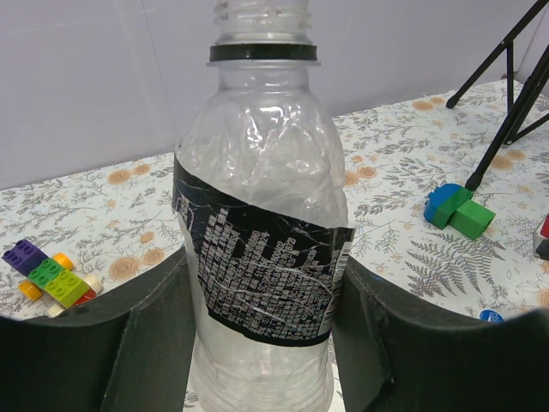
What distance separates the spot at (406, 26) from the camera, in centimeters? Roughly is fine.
62 centimeters
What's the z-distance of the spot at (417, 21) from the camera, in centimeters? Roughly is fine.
62 centimeters
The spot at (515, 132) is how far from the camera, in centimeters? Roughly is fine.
55 centimeters
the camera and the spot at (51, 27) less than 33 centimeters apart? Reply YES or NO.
NO
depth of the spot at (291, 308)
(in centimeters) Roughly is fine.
10 centimeters
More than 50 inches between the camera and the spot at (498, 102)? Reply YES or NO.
NO
